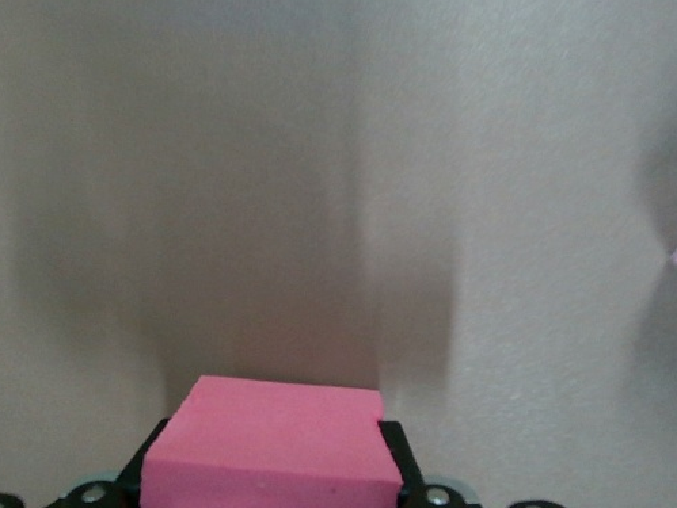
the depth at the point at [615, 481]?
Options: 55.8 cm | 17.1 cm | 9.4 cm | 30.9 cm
17.1 cm

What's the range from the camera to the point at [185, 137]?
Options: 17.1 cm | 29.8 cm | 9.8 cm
17.1 cm

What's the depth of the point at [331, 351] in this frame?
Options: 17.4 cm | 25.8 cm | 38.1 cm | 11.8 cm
17.4 cm

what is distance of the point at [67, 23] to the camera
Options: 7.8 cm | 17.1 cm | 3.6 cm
17.1 cm

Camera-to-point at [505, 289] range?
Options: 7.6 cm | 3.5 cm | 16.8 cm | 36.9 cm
16.8 cm

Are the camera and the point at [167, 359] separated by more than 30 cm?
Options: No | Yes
No

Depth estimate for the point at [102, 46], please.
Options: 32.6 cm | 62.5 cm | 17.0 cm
17.0 cm

